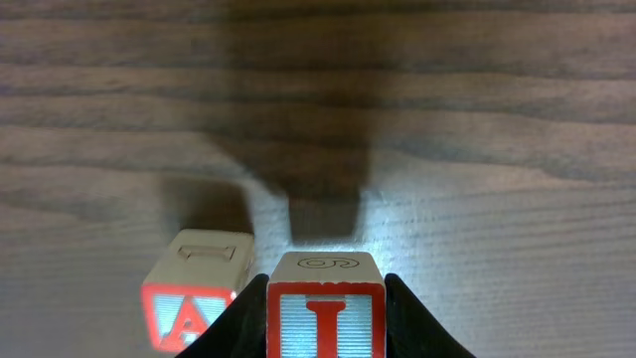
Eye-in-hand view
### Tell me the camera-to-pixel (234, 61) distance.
The depth of pixel (234, 61) is 9.9 centimetres.

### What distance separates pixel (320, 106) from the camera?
Pixel (320, 106) lies at roughly 10.4 centimetres from the camera.

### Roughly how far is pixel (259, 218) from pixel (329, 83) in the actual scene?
Pixel (329, 83) lies at a distance from pixel (259, 218) of about 5.5 centimetres.

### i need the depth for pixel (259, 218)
In camera coordinates, pixel (259, 218) has a depth of 12.1 centimetres.

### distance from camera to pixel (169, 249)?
The distance from the camera to pixel (169, 249) is 11.3 centimetres.

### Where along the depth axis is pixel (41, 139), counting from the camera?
The z-distance from the camera to pixel (41, 139) is 11.0 centimetres.

